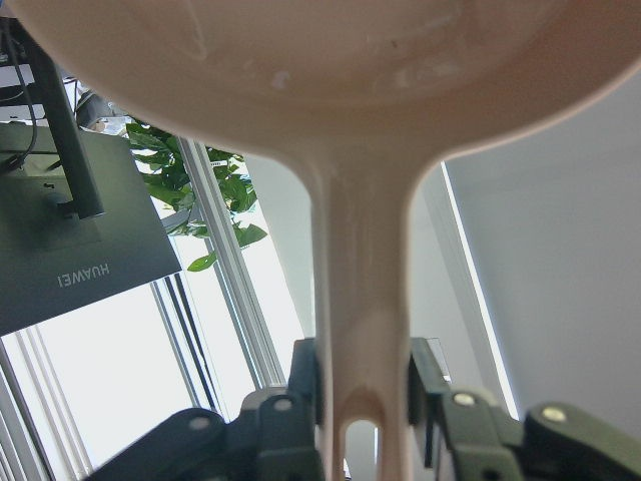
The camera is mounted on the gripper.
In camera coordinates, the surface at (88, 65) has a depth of 145 mm.
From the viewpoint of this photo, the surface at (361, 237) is 146 mm away.
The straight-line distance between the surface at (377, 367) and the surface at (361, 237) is 40 mm.
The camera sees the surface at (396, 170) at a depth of 150 mm.
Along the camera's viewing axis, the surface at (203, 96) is 171 mm out.
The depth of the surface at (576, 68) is 156 mm.
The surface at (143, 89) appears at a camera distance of 156 mm.
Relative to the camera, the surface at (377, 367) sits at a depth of 144 mm.
